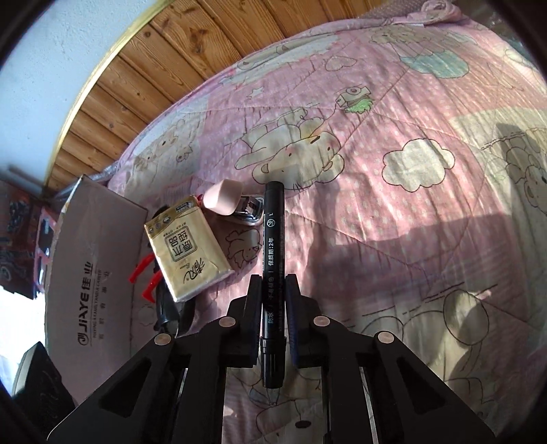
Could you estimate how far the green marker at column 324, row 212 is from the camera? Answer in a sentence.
I don't see the green marker anywhere in the frame.
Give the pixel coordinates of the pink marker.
The camera can't see the pink marker from here.
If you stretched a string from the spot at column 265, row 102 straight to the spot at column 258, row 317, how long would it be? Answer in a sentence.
The estimated distance from the spot at column 258, row 317 to the spot at column 265, row 102 is 25.3 cm.
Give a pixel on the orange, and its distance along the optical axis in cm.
This photo doesn't show any orange.
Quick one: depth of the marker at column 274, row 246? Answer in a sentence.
The camera is separated from the marker at column 274, row 246 by 12.7 cm.
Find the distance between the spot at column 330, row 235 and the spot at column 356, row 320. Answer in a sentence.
The spot at column 356, row 320 lies at a distance from the spot at column 330, row 235 of about 6.1 cm.
